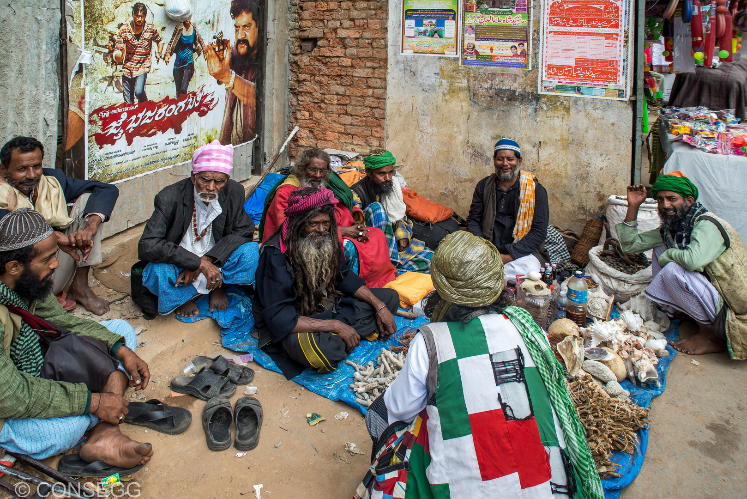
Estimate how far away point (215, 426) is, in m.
3.36
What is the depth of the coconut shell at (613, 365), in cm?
377.3
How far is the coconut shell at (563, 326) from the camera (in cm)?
408.2
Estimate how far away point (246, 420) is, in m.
3.39
